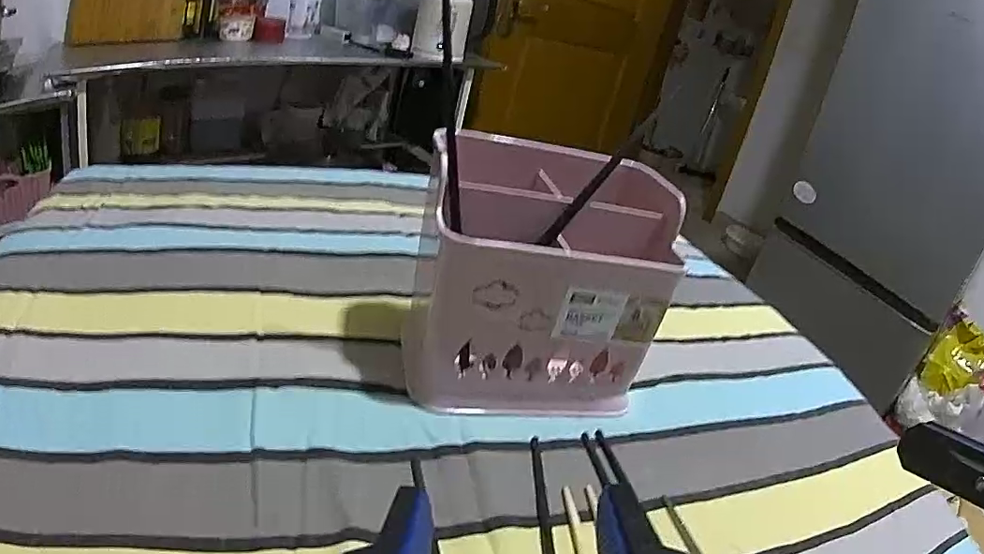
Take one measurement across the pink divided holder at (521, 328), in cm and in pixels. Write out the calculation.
True size ≈ 17.1 cm
Opposite edges: (524, 413), (568, 148)
Apparent size = √((568 - 524)² + (413 - 148)²) = 269 px
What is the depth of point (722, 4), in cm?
331.9
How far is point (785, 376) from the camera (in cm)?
45.1
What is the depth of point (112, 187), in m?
0.475
